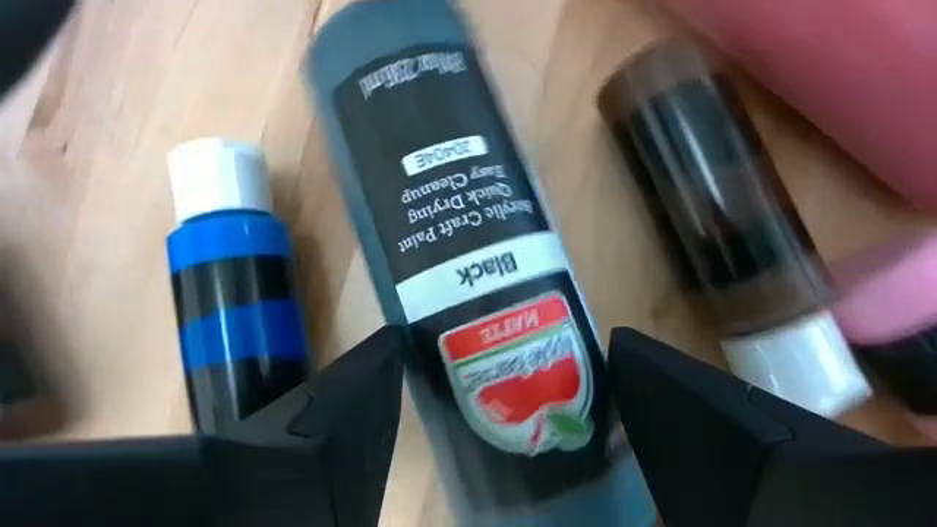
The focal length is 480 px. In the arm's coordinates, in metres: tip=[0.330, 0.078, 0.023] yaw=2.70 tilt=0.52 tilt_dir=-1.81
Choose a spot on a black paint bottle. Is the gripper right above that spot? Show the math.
Black paint bottle: pixel (456, 264)
Where the gripper would land: (515, 350)
Gap right in the image ~ -0.011 m
Gap up in the image ~ 0.017 m
Image right, in the arm's axes = (cos(yaw), sin(yaw)) = (cos(2.70), sin(2.70)) = (-0.904, 0.427)
Image up, in the arm's axes = (-sin(yaw), cos(yaw)) = (-0.427, -0.904)
Move = gap right * image right + gap up * image up = -0.011 * (-0.904, 0.427) + 0.017 * (-0.427, -0.904) = (0.003, -0.020) m
Target = tip + move = (0.330, 0.078) + (0.003, -0.020) = (0.333, 0.058) m
Length of the move = sqrt(0.003**2 + (-0.020)**2) = 0.02022 m
Lined up (within 0.02 m)? 0.02022 >= 0.02, so no
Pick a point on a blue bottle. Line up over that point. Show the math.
Blue bottle: pixel (232, 286)
Where the gripper would land: (515, 350)
Gap right in the image ~ -0.072 m
Gap up in the image ~ 0.016 m
Image right, in the arm's axes = (cos(yaw), sin(yaw)) = (cos(2.70), sin(2.70)) = (-0.904, 0.427)
Image up, in the arm's axes = (-sin(yaw), cos(yaw)) = (-0.427, -0.904)
Move = gap right * image right + gap up * image up = -0.072 * (-0.904, 0.427) + 0.016 * (-0.427, -0.904) = (0.058, -0.045) m
Target = tip + move = (0.330, 0.078) + (0.058, -0.045) = (0.388, 0.033) m
Length of the move = sqrt(0.058**2 + (-0.045)**2) = 0.073 m
Lined up before the move (within 0.02 m)? 0.073 >= 0.02, so no
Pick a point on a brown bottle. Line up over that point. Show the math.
Brown bottle: pixel (718, 236)
Where the gripper would land: (515, 350)
Gap right in the image ~ 0.049 m
Gap up in the image ~ 0.027 m
Image right, in the arm's axes = (cos(yaw), sin(yaw)) = (cos(2.70), sin(2.70)) = (-0.904, 0.427)
Image up, in the arm's axes = (-sin(yaw), cos(yaw)) = (-0.427, -0.904)
Move = gap right * image right + gap up * image up = 0.049 * (-0.904, 0.427) + 0.027 * (-0.427, -0.904) = (-0.056, -0.003) m
Target = tip + move = (0.330, 0.078) + (-0.056, -0.003) = (0.274, 0.075) m
Length of the move = sqrt((-0.056)**2 + (-0.003)**2) = 0.056 m
Lined up before the move (within 0.02 m)? 0.056 >= 0.02, so no
